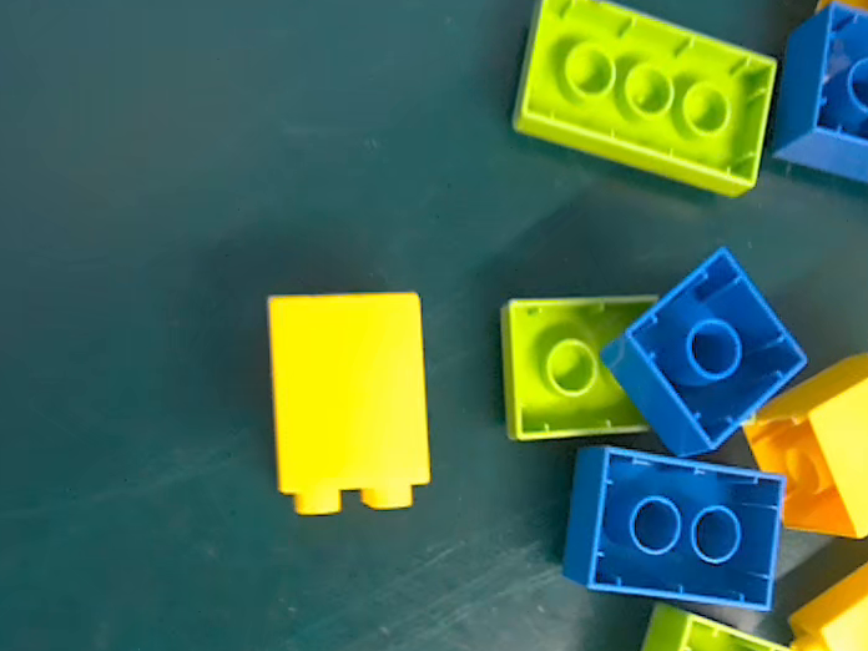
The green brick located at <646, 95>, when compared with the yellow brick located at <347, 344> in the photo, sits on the right.
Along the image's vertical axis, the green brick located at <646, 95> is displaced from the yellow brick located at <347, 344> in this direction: up.
